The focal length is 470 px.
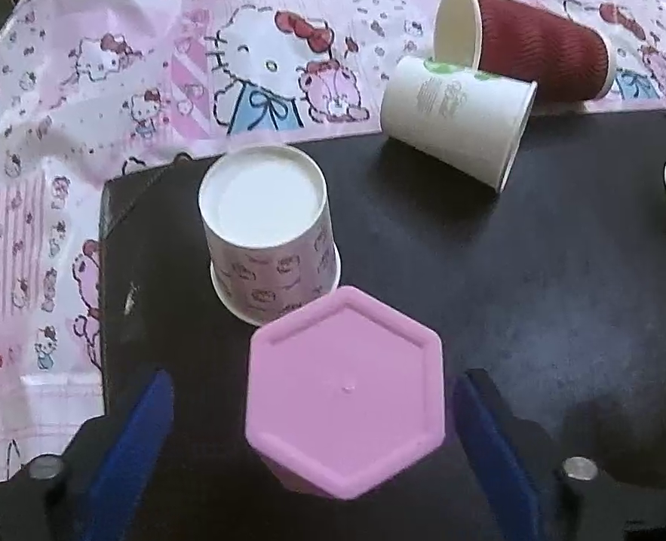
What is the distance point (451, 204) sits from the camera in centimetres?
27.2

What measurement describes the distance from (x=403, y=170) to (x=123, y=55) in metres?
0.241

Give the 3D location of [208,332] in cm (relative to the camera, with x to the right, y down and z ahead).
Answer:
(-6.5, 3.3, 23.5)

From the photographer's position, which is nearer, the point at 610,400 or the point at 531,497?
the point at 531,497

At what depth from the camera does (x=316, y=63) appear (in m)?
0.319

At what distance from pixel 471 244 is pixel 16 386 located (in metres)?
0.282

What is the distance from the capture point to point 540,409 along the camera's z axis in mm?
221

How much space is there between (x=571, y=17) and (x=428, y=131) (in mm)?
268

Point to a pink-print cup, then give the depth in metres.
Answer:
(270, 232), 0.179 metres

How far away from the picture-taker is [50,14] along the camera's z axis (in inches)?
11.79

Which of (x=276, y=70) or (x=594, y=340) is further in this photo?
(x=276, y=70)

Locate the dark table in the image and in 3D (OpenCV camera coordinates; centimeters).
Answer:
(572, 313), at (13.8, 2.6, 24.3)

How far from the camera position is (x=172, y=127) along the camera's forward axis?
0.932 feet

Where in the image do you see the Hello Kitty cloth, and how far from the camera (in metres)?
(233, 19), 0.324 metres

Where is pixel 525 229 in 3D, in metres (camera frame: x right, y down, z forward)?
(0.118, -0.024, 0.266)

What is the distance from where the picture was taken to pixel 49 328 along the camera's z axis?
0.230 m

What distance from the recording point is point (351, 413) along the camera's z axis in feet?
0.345

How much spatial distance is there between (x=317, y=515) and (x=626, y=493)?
166 millimetres

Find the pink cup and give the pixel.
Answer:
(345, 399)

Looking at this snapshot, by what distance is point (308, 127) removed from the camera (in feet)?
0.979

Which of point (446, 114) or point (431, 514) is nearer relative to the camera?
point (431, 514)
